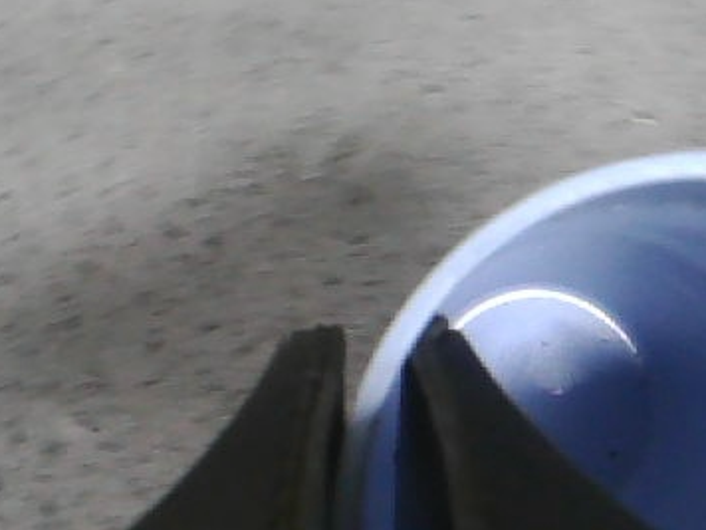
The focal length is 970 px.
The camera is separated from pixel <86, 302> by 24.2 cm.
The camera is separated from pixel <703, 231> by 14.7 cm.
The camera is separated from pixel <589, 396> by 19.1 cm.
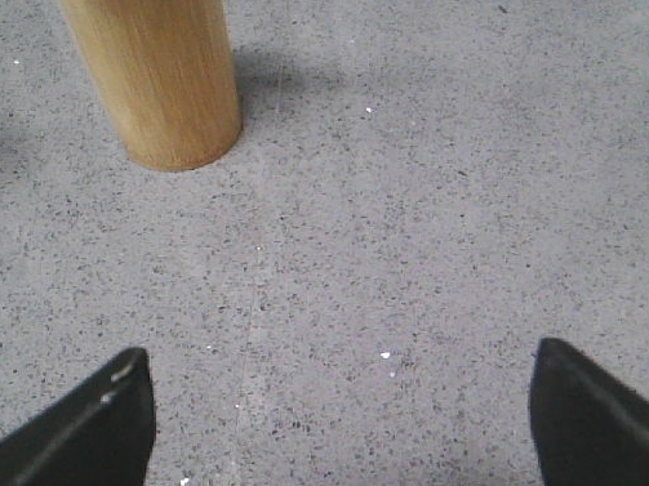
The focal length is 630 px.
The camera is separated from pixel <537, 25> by 48.2 cm.
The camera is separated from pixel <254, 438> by 30.7 cm.
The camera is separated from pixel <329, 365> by 32.7 cm.
